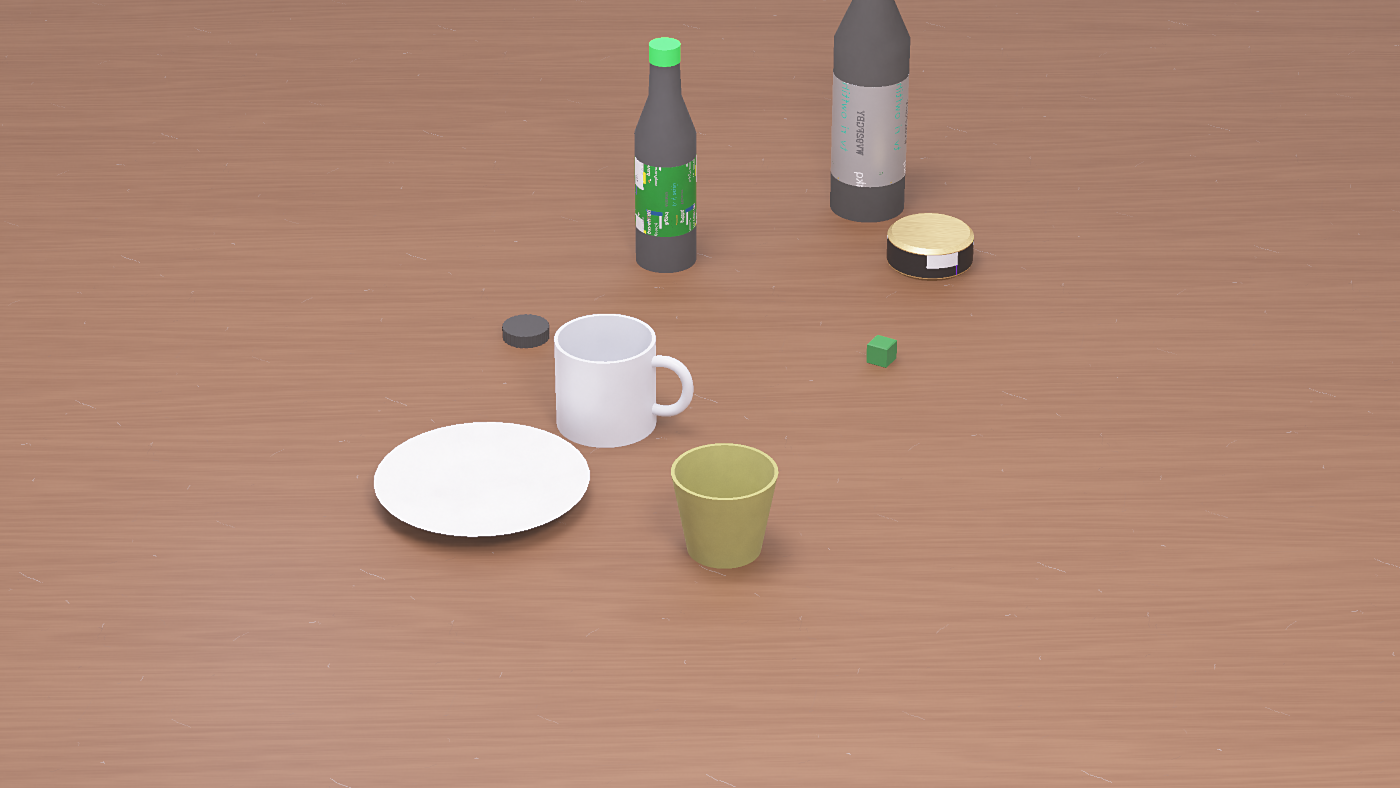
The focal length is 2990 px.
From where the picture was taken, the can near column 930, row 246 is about 9.6 feet away.
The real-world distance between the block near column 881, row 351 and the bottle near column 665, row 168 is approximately 1.0 feet.
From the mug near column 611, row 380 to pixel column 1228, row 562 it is 1.8 feet.
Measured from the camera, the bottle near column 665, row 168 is 9.5 feet away.
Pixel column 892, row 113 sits 9.8 feet from the camera.
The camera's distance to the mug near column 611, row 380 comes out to 8.6 feet.
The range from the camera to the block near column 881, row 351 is 9.1 feet.
